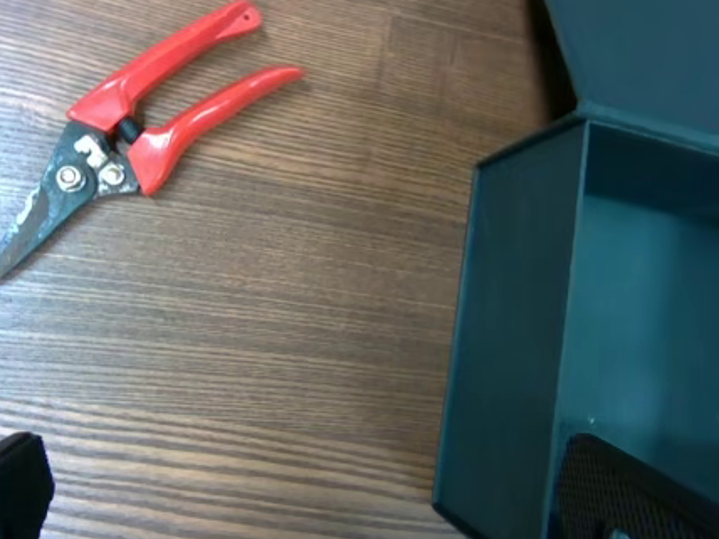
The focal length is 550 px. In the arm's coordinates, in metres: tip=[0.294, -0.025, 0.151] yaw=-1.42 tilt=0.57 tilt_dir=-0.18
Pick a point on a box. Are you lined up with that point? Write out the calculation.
Box: at (649, 334)
Where the gripper would land: (233, 364)
Error right in the image ≈ 0.233 m
Error up in the image ≈ 0.014 m
Image right, in the arm's axes = (cos(yaw), sin(yaw)) = (cos(-1.42), sin(-1.42)) = (0.150, -0.989)
Image up, in the arm's axes = (-sin(yaw), cos(yaw)) = (0.989, 0.150)
Move = error right × image right + error up × image up = 0.233 × (0.150, -0.989) + 0.014 × (0.989, 0.150) = (0.049, -0.228) m
Target = tip + move = (0.294, -0.025) + (0.049, -0.228) = (0.343, -0.253) m
Distance to move = √(0.049² + (-0.228)²) = 0.233 m
Lined up (within 0.02 m)? 0.233 ≥ 0.02, so no
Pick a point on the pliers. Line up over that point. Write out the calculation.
Pliers: at (115, 156)
Where the gripper would land: (233, 364)
Error right in the image ≈ -0.055 m
Error up in the image ≈ 0.093 m
Image right, in the arm's axes = (cos(yaw), sin(yaw)) = (cos(-1.42), sin(-1.42)) = (0.150, -0.989)
Image up, in the arm's axes = (-sin(yaw), cos(yaw)) = (0.989, 0.150)
Move = error right × image right + error up × image up = -0.055 × (0.150, -0.989) + 0.093 × (0.989, 0.150) = (0.084, 0.068) m
Target = tip + move = (0.294, -0.025) + (0.084, 0.068) = (0.378, 0.043) m
Distance to move = √(0.084² + 0.068²) = 0.108 m
Lined up already (within 0.02 m)? 0.108 ≥ 0.02, so no
